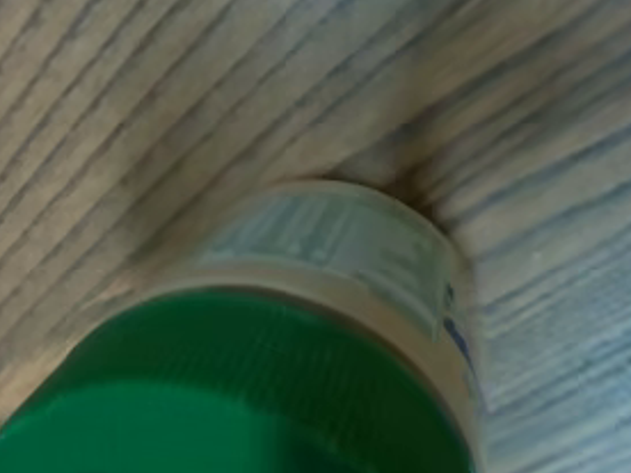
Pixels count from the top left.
**From this vantage point, how far off is the spot at pixel (469, 266)?**
around 6.2in

**The spot at pixel (21, 129) vs the spot at pixel (147, 385): is the first one nearer the camera?**
no

**How far does the camera sit from the spot at pixel (289, 172)?**
around 6.2in

**Please tell me whether the spot at pixel (37, 161) or the spot at pixel (405, 33) is farther from the camera.**
the spot at pixel (37, 161)

**Could you estimate how far the spot at pixel (346, 174) is from the camera?**
around 6.1in

**How far from the spot at pixel (147, 385) is the spot at pixel (346, 174)?**
around 3.3in

**What's the as-the-crow-flies distance from the spot at pixel (21, 129) to the spot at pixel (289, 172)?**
around 2.5in

